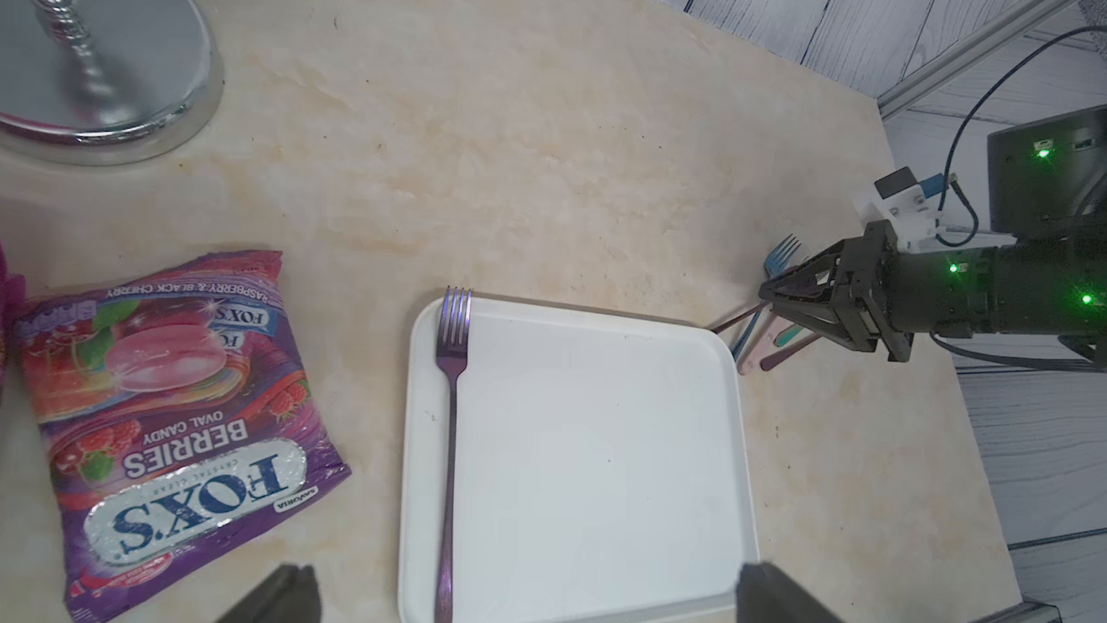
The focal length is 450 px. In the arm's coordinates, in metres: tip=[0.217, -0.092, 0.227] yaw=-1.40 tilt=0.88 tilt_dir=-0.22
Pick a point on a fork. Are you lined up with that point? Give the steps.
Fork: at (450, 439)
Spot straight below the gripper: (369, 512)
Gap right in the picture ≈ 0.049 m
Gap up in the picture ≈ 0.042 m
Picture right, in the arm's axes = (cos(yaw), sin(yaw)) = (cos(-1.40), sin(-1.40)) = (0.170, -0.985)
Picture up, in the arm's axes = (-sin(yaw), cos(yaw)) = (0.985, 0.170)
Move = gap right × picture right + gap up × picture up = 0.049 × (0.170, -0.985) + 0.042 × (0.985, 0.170) = (0.050, -0.041) m
Target = tip + move = (0.217, -0.092) + (0.050, -0.041) = (0.267, -0.133) m
Length of the move = √(0.050² + (-0.041)²) = 0.065 m
Lined up (within 0.02 m)? 0.065 ≥ 0.02, so no
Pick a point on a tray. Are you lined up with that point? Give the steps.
Tray: at (605, 452)
Spot straight below the gripper: (369, 512)
Gap right in the picture ≈ 0.177 m
Gap up in the picture ≈ 0.037 m
Picture right, in the arm's axes = (cos(yaw), sin(yaw)) = (cos(-1.40), sin(-1.40)) = (0.170, -0.985)
Picture up, in the arm's axes = (-sin(yaw), cos(yaw)) = (0.985, 0.170)
Move = gap right × picture right + gap up × picture up = 0.177 × (0.170, -0.985) + 0.037 × (0.985, 0.170) = (0.067, -0.168) m
Target = tip + move = (0.217, -0.092) + (0.067, -0.168) = (0.284, -0.260) m
Length of the move = √(0.067² + (-0.168)²) = 0.181 m
Lined up (within 0.02 m)? 0.181 ≥ 0.02, so no
